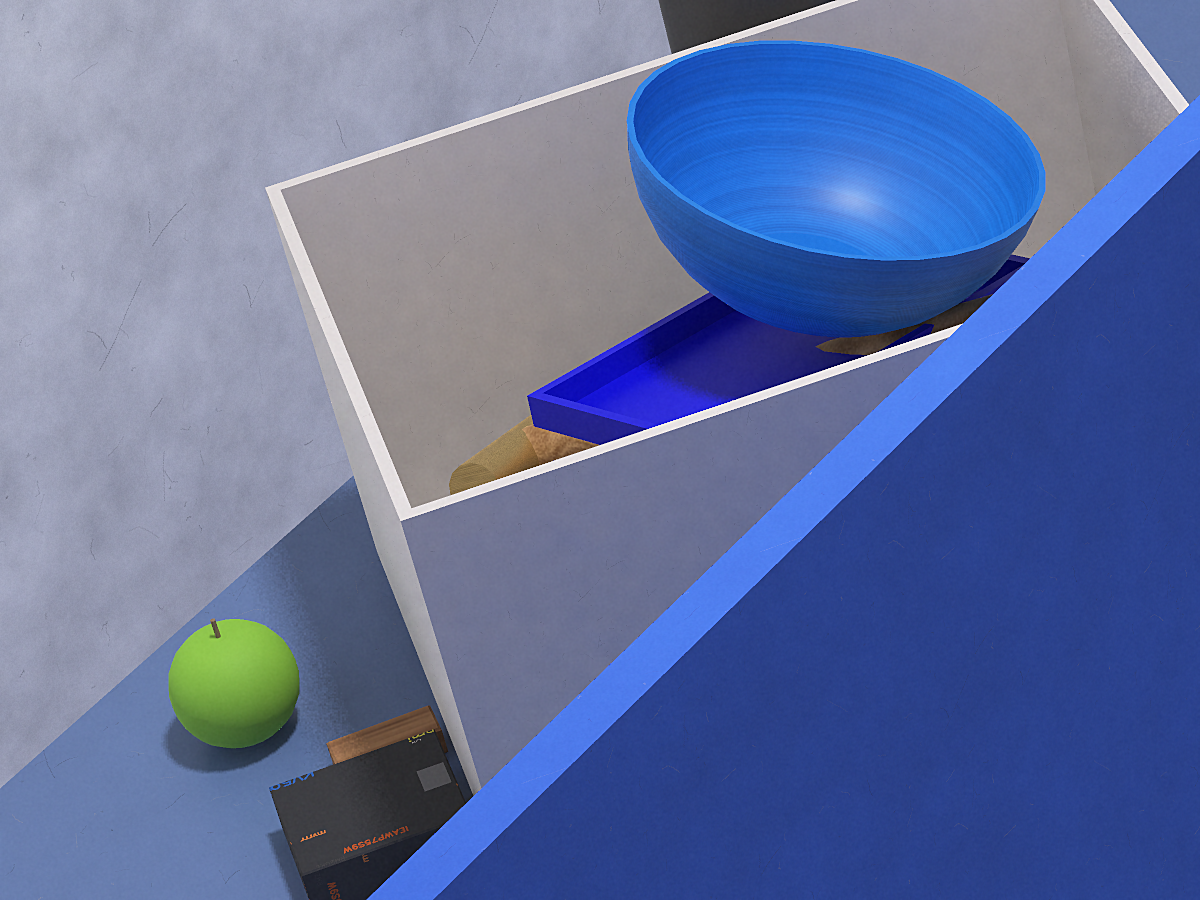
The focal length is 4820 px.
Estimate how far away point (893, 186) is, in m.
2.25
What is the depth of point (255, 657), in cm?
227.2
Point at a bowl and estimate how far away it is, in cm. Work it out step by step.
Position in the image: (829, 183)
Opposite edges: (629, 157), (1030, 224)
Span in the image = √((1030 - 629)² + (224 - 157)²) = 407 px
Real span ≈ 18.1 cm
Distance from the camera = focal length × real span / span in the image = 4820 × 18.1 / 407 = 214.4 cm
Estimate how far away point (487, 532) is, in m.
2.05
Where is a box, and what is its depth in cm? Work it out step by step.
Position in the image: (366, 815)
Opposite edges: (291, 852), (461, 792)
Span in the image = √((461 - 291)² + (852 - 792)²) = 180 px
Real span ≈ 8.2 cm
Distance from the camera = focal length × real span / span in the image = 4820 × 8.2 / 180 = 219.6 cm
